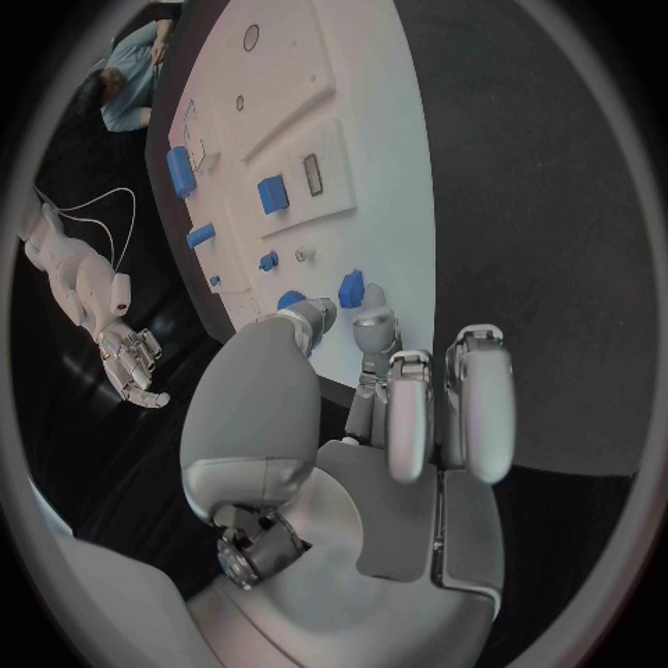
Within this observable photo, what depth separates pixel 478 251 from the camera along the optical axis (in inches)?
3.82

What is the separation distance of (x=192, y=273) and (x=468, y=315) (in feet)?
1.978

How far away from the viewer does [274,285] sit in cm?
22.8

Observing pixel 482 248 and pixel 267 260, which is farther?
pixel 267 260

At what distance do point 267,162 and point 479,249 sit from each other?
17.4 cm

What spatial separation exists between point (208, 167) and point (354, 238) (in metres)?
0.208

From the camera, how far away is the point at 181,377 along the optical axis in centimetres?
100.6

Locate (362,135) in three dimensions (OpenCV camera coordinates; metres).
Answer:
(0.016, -0.101, 0.094)

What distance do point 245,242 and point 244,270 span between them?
0.040 meters

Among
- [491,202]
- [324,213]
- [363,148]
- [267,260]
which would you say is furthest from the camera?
[267,260]

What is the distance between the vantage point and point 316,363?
26.6 centimetres

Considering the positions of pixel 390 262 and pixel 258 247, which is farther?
pixel 258 247

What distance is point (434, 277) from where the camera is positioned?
122 millimetres

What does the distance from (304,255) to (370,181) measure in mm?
75

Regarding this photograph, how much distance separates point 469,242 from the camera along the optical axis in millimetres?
98

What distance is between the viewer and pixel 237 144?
0.437 ft

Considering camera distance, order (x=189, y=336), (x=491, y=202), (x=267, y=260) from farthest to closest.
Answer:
(x=189, y=336), (x=267, y=260), (x=491, y=202)

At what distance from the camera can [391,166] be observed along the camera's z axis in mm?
97

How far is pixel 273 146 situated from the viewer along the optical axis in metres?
0.126

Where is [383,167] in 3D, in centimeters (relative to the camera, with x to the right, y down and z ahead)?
(2.9, -8.5, 10.0)

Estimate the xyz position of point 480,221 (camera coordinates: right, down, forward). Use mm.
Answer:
(88, -55, 88)

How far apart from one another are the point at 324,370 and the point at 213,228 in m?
0.226

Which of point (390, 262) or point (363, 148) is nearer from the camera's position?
point (363, 148)
